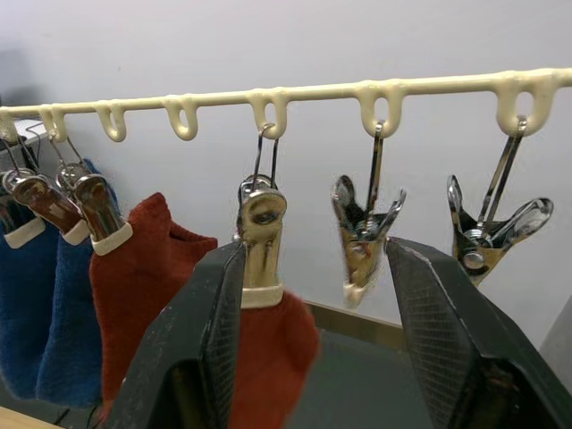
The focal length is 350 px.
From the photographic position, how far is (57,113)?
0.217 meters

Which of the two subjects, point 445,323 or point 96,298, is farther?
point 96,298

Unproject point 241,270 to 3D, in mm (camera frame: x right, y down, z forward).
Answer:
(-12, 16, 97)

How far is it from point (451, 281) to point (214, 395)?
0.053 meters

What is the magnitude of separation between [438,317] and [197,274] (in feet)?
0.174

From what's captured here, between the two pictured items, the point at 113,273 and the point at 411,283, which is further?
the point at 113,273

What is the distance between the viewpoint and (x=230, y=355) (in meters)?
0.077

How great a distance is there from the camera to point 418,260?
8.4 centimetres

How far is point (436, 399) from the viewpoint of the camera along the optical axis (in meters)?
0.072

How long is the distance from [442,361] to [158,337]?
0.056m

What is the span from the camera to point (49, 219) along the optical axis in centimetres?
19.6

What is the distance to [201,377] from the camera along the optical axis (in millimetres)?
61

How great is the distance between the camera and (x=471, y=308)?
0.221 feet

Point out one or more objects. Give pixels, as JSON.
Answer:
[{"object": "empty clip", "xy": [358, 242]}]

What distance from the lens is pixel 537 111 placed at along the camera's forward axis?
0.444 feet

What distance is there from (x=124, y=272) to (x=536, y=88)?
20.9cm

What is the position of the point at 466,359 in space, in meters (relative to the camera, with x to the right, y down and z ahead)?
(0.032, 0.026, 0.062)

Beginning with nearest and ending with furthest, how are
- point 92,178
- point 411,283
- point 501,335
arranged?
point 501,335 → point 411,283 → point 92,178
